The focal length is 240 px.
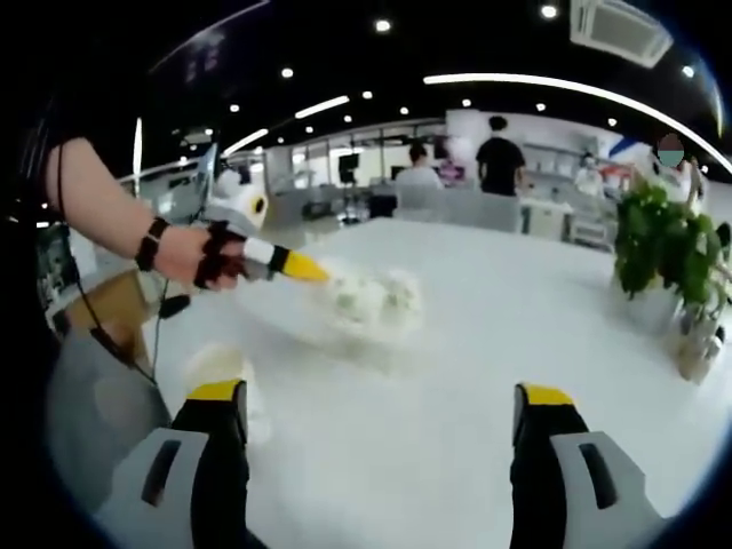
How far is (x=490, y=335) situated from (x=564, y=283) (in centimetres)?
34.6

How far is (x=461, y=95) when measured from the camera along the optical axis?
3.473 meters

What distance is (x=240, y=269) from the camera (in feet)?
0.881

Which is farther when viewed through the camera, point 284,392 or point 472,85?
point 472,85

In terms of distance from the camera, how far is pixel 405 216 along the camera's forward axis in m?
1.243

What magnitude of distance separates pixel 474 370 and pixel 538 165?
4.880m

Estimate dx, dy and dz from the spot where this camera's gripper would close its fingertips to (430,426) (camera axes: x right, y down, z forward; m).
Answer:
(0.045, 0.101, 0.092)

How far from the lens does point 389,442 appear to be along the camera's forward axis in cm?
20.6

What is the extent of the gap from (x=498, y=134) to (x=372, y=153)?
12.380 ft

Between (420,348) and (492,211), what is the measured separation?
916 mm

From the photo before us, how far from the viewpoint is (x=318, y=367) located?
0.311 meters

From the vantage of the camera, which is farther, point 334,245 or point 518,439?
point 334,245

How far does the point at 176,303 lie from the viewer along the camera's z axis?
449mm

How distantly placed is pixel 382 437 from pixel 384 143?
5806mm

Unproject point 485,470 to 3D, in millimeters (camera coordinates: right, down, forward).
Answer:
(102, 182, 159)

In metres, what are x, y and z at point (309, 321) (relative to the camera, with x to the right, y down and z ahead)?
(-0.121, 0.077, 0.416)

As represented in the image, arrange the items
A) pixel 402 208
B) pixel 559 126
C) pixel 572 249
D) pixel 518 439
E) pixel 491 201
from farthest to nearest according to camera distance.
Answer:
1. pixel 559 126
2. pixel 402 208
3. pixel 491 201
4. pixel 572 249
5. pixel 518 439

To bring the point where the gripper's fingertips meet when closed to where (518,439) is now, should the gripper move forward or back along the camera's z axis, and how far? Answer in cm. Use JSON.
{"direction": "back", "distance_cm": 6.1}

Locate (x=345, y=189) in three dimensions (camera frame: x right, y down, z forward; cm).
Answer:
(-73.0, -205.4, 530.4)

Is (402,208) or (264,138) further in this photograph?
(264,138)

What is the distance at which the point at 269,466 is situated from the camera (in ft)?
0.558

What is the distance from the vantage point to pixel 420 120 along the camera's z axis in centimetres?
452.0

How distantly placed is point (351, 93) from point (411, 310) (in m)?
4.616

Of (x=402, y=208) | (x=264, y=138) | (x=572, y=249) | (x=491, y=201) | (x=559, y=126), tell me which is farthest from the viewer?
(x=264, y=138)

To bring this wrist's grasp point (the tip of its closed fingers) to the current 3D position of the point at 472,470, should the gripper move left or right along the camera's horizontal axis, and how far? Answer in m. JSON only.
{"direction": "right", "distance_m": 0.078}

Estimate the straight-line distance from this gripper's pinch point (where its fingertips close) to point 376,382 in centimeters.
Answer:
17.4

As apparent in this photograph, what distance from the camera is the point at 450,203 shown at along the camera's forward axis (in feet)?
3.638
